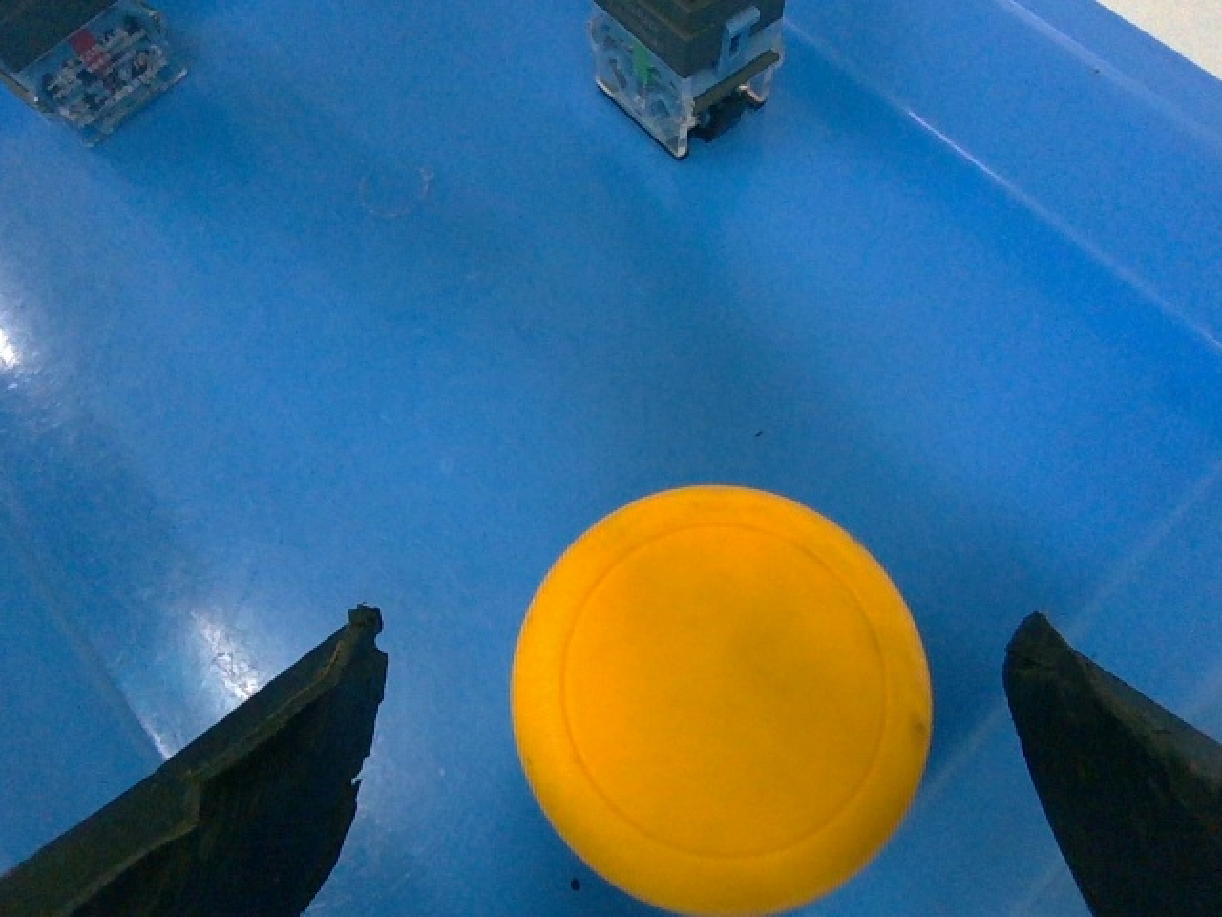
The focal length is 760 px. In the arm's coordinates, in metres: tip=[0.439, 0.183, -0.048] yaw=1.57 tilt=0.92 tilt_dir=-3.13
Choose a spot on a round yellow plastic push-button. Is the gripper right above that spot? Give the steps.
Round yellow plastic push-button: at (722, 707)
Where the gripper would land: (688, 646)
Gap right in the picture ≈ 0.000 m
Gap up in the picture ≈ -0.011 m
Picture right, in the arm's axes = (cos(yaw), sin(yaw)) = (cos(1.57), sin(1.57)) = (0.001, 1.000)
Picture up, in the arm's axes = (-sin(yaw), cos(yaw)) = (-1.000, 0.001)
Move = gap right × picture right + gap up × picture up = 0.000 × (0.001, 1.000) + (-0.011) × (-1.000, 0.001) = (0.011, 0.000) m
Goal = tip + move = (0.439, 0.183) + (0.011, 0.000) = (0.450, 0.183) m
Length of the move = √(0.011² + 0.000²) = 0.011 m
Lined up (within 0.02 m)? 0.011 < 0.02, so yes
